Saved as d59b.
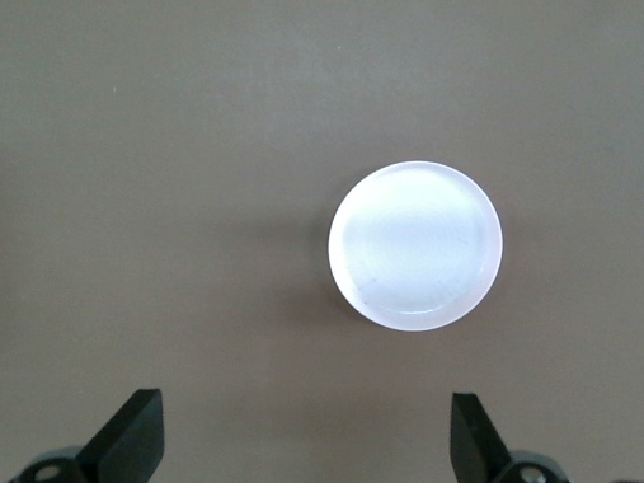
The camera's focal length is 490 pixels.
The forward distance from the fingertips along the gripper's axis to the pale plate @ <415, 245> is 37.7 centimeters.
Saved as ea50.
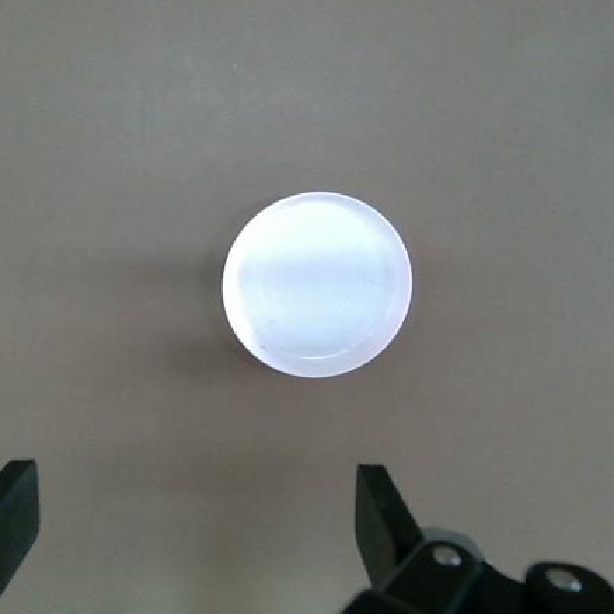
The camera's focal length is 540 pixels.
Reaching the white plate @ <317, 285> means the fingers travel 9.5 centimeters to the right, 1.0 centimeters up and 38.5 centimeters forward.
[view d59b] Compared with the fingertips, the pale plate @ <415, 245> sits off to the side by 9.4 centimeters to the right.
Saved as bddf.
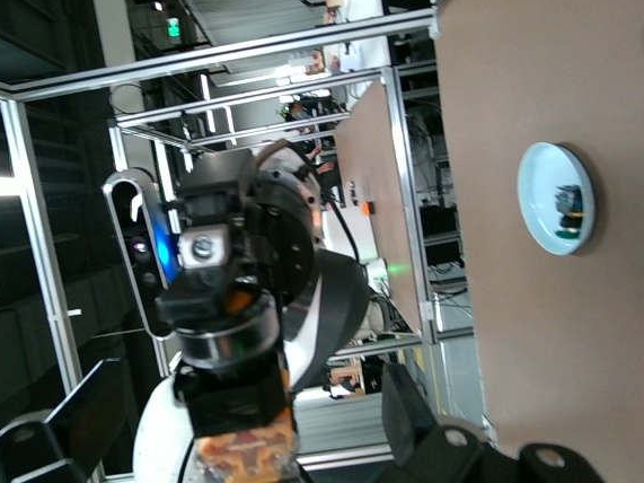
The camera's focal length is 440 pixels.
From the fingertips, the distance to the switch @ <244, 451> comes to 2.8 centimeters.
